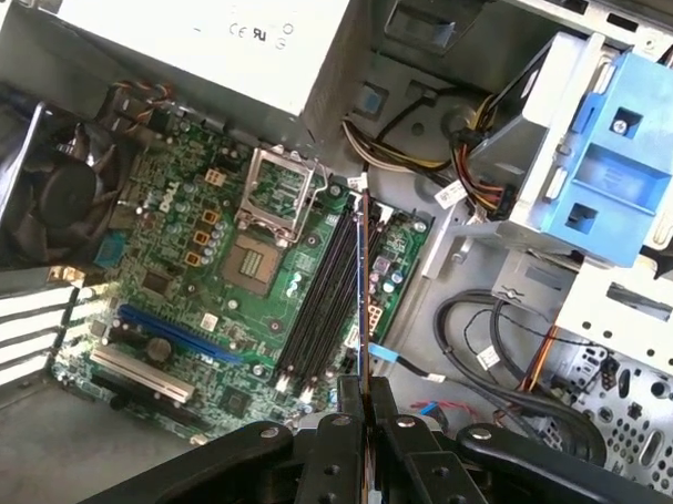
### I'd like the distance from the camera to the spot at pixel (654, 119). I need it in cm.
18.1cm

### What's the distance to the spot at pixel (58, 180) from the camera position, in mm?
245mm

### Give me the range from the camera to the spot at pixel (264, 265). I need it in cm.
34.9cm

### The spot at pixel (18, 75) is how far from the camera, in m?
0.218m

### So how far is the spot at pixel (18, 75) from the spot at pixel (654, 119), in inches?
11.7in

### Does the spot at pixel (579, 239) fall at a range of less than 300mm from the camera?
yes

